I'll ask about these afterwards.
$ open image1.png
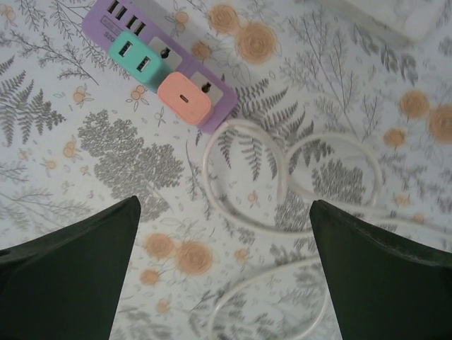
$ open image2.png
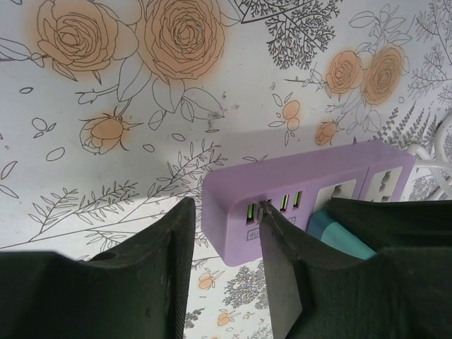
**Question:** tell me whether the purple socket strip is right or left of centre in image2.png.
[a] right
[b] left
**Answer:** a

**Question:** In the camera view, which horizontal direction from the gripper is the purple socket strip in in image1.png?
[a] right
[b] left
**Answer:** b

